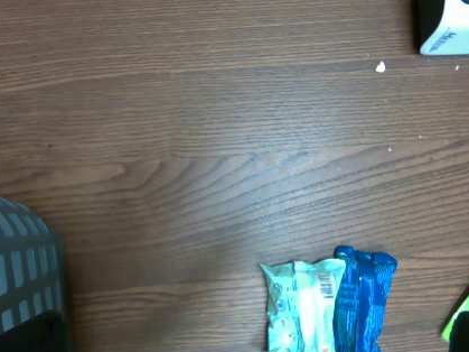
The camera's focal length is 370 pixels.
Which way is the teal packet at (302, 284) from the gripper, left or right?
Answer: right
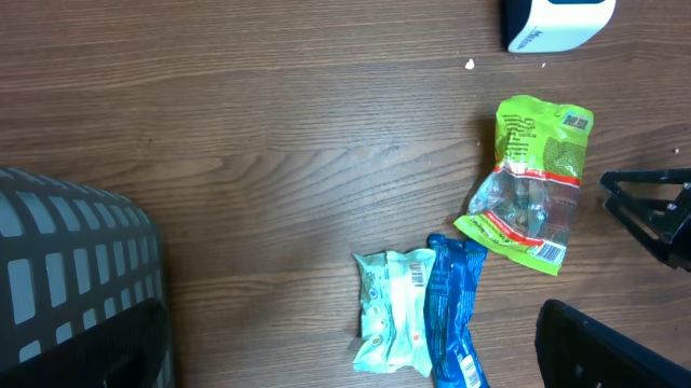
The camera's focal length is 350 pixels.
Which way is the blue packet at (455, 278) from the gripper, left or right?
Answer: right
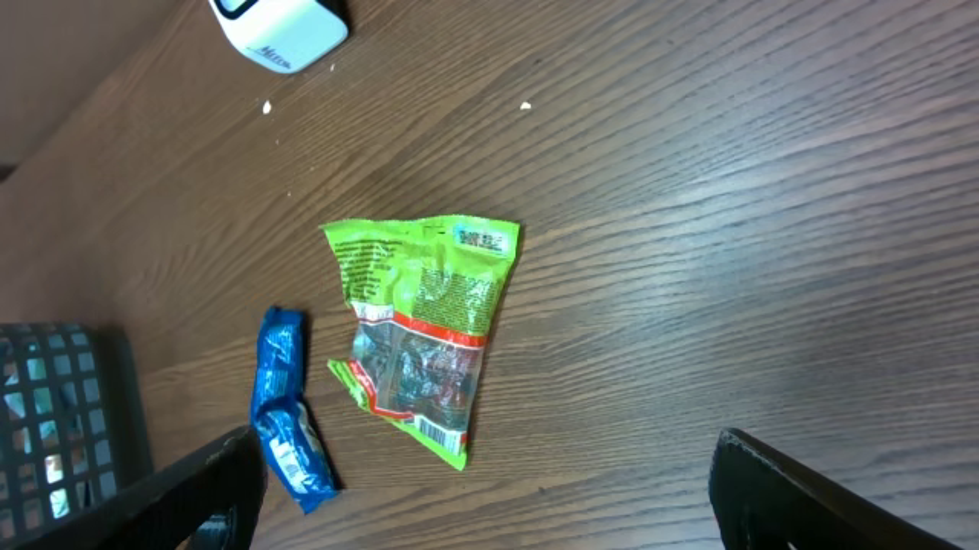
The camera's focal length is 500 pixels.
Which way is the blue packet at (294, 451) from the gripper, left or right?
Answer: left
